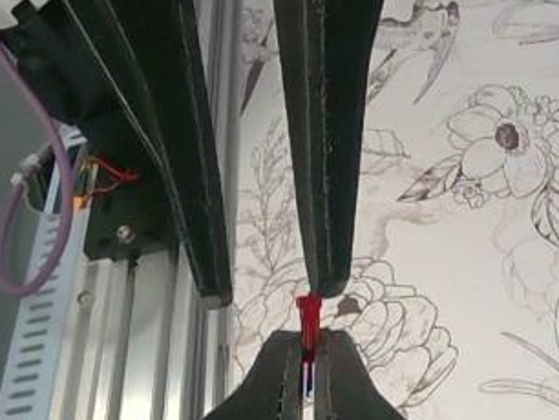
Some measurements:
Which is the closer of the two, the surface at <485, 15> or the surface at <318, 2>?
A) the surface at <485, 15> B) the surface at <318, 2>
B
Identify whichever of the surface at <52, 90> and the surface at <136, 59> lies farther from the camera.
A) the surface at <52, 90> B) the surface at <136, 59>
A
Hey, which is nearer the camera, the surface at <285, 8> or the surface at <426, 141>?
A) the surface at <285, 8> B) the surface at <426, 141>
A
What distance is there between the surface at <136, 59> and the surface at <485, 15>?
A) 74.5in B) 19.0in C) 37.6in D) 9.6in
B
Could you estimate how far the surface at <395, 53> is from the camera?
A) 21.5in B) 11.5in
A
